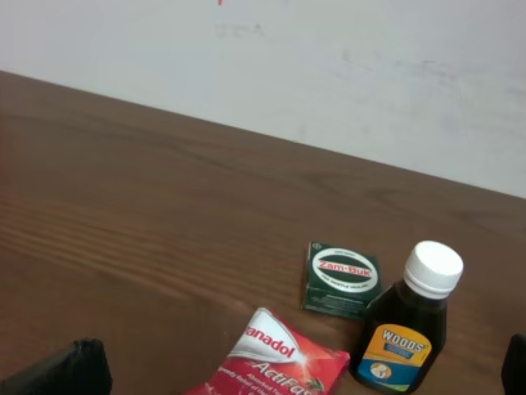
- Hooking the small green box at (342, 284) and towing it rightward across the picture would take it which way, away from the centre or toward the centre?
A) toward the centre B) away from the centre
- B
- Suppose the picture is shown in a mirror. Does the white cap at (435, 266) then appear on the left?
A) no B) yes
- B
